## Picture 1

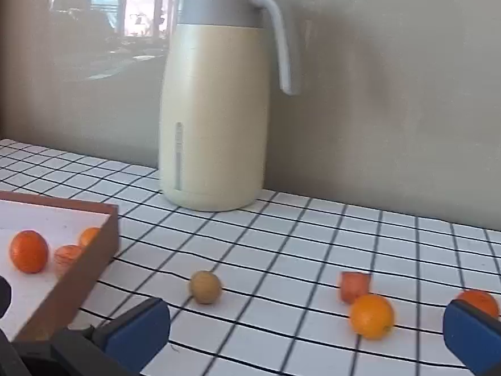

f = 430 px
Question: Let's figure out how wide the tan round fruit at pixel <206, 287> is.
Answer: 1.1 in

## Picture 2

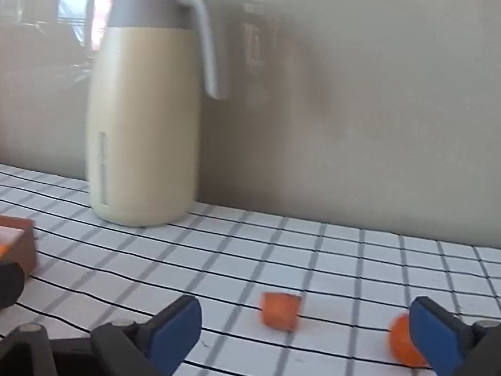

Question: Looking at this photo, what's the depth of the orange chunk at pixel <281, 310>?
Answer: 12.2 in

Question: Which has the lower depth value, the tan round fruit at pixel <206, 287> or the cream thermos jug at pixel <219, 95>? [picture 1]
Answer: the tan round fruit

